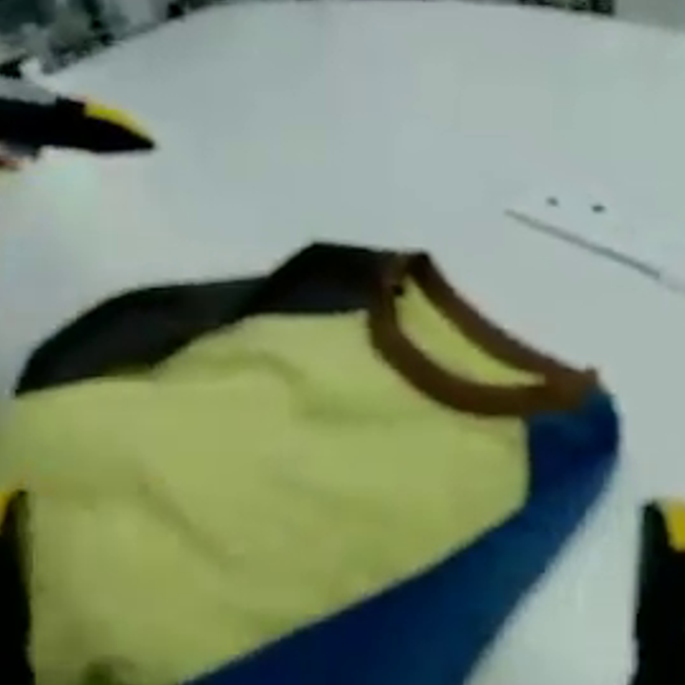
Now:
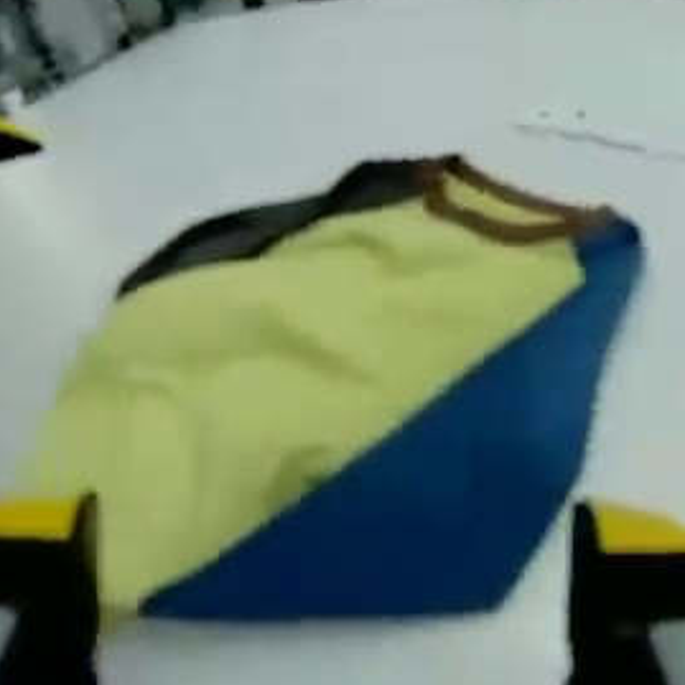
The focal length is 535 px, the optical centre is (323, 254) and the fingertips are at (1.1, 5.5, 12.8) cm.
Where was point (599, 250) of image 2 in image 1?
[564, 449]
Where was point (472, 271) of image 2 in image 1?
[400, 442]
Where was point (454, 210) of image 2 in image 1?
[399, 342]
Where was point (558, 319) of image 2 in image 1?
[480, 552]
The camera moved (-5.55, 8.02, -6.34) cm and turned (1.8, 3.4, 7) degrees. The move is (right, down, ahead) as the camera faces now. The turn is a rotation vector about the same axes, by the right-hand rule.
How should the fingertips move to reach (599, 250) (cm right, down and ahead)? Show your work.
Same point in image 1: (564, 449)
Lens distortion: too large to triangulate
Depth ≈ 26.6 cm
Right of the camera ≈ 15.1 cm
Down from the camera ≈ -0.2 cm
Offset = (right, down, depth) - fingertips = (15.1, -0.2, 26.6) - (1.1, 5.5, 12.8) = (14.0, -5.7, 13.8) cm
Would closing now pinch that exact spot? no
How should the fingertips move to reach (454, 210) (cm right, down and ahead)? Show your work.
Same point in image 1: (399, 342)
Lens distortion: small
Without the rotation = (399, 342) rotated by (-1.8, -3.4, -7) degrees = (378, 351)
Shift in y = 351 - 210 = 141 px
Pixels from centre = 351 - 254 = 97 px
Depth = (focal length · move down - pixels from centre · move ahead) / shift = (535 · 8.02 - 97 · (-6.34)) / 141 = (4290.7 - (-614.98)) / 141 = 4905.68 / 141 = 34.8 cm
Right of the camera ≈ 8.7 cm
Down from the camera ≈ -2.9 cm
Offset = (right, down, depth) - fingertips = (8.7, -2.9, 34.8) - (1.1, 5.5, 12.8) = (7.6, -8.4, 22.0) cm
Would closing now pinch that exact spot? no
